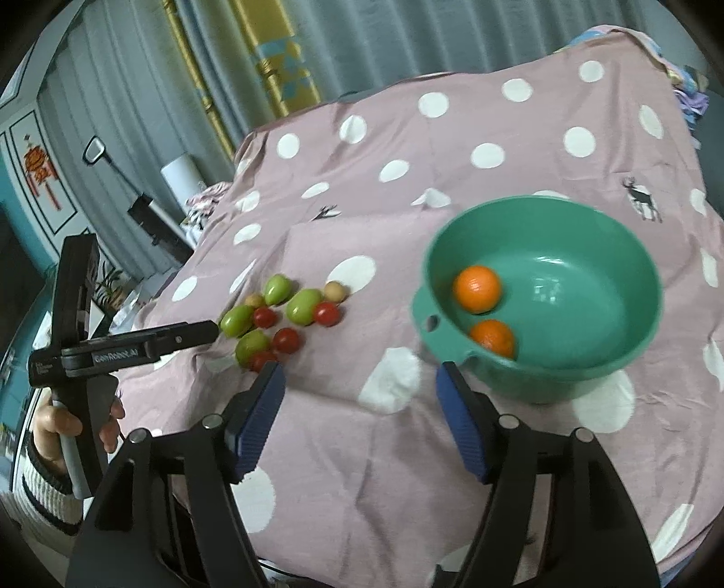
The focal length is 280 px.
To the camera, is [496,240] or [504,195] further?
[504,195]

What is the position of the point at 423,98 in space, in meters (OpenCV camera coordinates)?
(0.136, -0.448, 0.507)

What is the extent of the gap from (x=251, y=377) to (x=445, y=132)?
57.4 centimetres

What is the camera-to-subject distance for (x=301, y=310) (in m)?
0.306

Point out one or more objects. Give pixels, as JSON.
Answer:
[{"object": "green bowl", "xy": [634, 334]}, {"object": "striped sleeve", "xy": [40, 471]}]

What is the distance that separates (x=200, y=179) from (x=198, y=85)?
1.560ft

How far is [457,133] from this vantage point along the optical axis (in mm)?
493

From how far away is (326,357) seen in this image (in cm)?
27.8

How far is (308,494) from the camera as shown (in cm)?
17.2

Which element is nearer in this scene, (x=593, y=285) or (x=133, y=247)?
(x=593, y=285)

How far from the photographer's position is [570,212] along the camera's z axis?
21.4 cm

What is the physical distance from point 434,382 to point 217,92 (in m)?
1.258

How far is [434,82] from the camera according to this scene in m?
0.490

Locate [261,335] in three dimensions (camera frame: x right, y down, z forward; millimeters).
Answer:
(-115, 45, 295)

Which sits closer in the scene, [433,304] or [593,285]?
[433,304]

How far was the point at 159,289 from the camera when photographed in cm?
163.4

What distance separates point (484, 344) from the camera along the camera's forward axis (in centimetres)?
19.9

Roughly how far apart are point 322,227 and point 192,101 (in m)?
1.212
